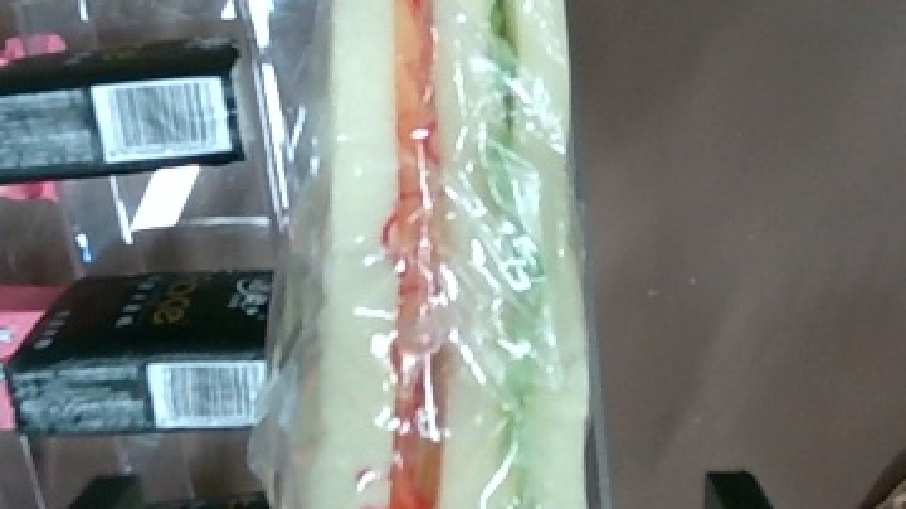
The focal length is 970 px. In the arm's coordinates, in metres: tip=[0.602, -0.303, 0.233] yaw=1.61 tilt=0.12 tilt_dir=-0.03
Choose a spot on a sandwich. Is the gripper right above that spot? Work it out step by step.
Sandwich: at (436, 351)
Where the gripper would land: (433, 483)
Offset right in the picture ≈ 0.000 m
Offset up in the picture ≈ 0.017 m
Picture right, in the arm's axes = (cos(yaw), sin(yaw)) = (cos(1.61), sin(1.61)) = (-0.039, 0.999)
Picture up, in the arm's axes = (-sin(yaw), cos(yaw)) = (-0.999, -0.039)
Move = offset right × picture right + offset up × picture up = 0.000 × (-0.039, 0.999) + 0.017 × (-0.999, -0.039) = (-0.017, -0.001) m
New position = tip + move = (0.602, -0.303) + (-0.017, -0.001) = (0.585, -0.304) m
Length of the move = √((-0.017)² + (-0.001)²) = 0.017 m
Lined up (within 0.02 m)? 0.017 < 0.02, so yes
